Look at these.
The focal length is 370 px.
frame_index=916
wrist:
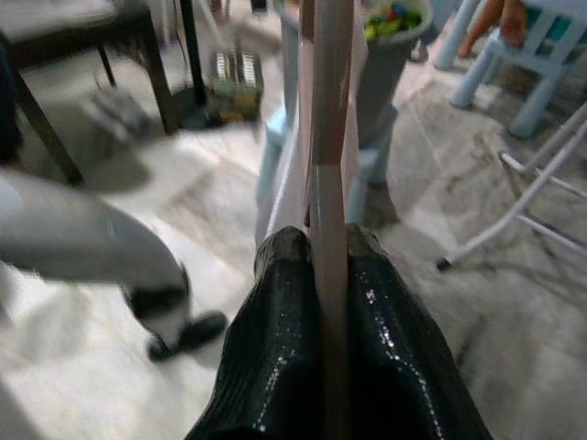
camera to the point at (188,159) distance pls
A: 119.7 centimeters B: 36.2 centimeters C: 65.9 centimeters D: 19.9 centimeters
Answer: A
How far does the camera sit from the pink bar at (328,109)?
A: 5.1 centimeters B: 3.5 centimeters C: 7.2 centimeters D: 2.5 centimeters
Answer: C
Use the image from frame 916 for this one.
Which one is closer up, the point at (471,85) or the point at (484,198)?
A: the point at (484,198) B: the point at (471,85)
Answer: A
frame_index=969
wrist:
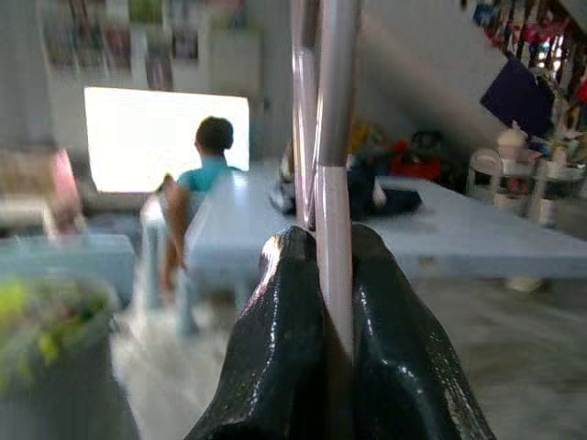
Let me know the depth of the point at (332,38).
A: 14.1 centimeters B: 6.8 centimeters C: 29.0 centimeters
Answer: B
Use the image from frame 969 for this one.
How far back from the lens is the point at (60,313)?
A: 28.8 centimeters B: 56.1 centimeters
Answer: B
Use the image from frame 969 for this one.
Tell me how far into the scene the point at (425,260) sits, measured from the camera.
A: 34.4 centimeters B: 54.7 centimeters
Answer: B
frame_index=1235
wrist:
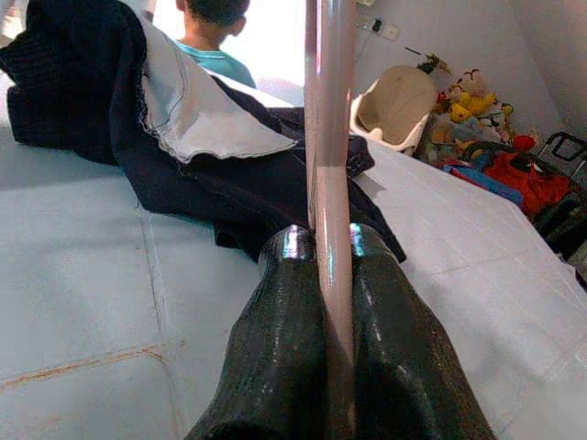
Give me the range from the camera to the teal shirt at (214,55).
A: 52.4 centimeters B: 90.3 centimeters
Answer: B
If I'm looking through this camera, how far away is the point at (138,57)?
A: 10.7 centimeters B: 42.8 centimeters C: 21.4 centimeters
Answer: C
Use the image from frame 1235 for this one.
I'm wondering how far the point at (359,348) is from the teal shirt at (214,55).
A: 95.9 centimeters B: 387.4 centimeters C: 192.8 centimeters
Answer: A
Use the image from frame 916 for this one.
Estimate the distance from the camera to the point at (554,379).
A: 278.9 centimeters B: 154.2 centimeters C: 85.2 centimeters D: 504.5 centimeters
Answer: C
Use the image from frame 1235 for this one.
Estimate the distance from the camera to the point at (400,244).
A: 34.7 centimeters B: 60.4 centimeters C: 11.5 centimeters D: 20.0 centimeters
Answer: A
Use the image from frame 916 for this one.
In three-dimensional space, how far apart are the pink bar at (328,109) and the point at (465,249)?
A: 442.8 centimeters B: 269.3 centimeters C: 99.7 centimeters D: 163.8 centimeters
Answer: C
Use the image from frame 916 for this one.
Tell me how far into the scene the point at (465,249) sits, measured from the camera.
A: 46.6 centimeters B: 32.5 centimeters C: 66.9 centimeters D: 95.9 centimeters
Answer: D
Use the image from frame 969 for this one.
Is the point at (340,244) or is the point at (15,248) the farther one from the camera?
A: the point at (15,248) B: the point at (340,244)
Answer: A
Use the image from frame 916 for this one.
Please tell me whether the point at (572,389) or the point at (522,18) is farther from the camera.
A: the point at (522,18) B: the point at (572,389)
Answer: A
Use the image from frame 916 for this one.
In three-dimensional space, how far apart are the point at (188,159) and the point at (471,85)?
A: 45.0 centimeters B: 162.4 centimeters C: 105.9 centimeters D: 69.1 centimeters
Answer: C
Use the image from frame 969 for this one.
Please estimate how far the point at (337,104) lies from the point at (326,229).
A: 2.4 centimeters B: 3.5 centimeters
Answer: A
